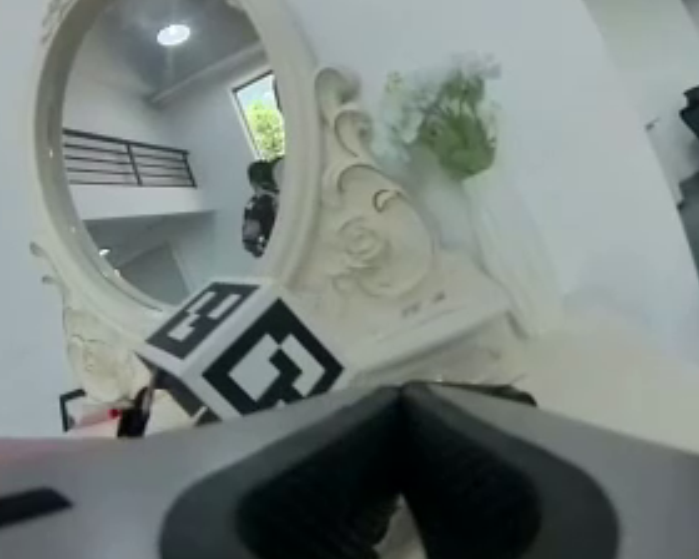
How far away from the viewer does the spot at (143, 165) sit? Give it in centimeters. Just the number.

56.1

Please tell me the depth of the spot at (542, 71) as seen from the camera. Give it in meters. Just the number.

0.404

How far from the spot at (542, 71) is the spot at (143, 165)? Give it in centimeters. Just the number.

61.8

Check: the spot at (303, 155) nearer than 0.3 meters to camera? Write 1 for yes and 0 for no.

0

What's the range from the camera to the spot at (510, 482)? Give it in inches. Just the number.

2.8

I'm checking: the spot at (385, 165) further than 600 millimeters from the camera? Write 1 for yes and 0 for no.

0

